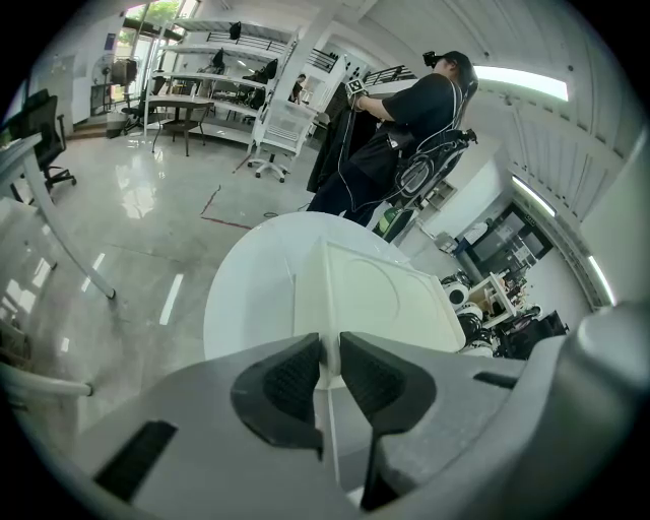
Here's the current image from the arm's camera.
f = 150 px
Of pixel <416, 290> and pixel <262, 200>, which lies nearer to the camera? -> pixel <416, 290>
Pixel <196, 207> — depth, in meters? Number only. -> 0.996
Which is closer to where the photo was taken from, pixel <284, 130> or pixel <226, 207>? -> pixel <226, 207>
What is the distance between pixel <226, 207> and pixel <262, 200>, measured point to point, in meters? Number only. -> 0.373
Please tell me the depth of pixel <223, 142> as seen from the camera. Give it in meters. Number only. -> 1.893
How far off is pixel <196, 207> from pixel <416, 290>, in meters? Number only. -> 1.508
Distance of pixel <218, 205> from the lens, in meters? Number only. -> 1.124
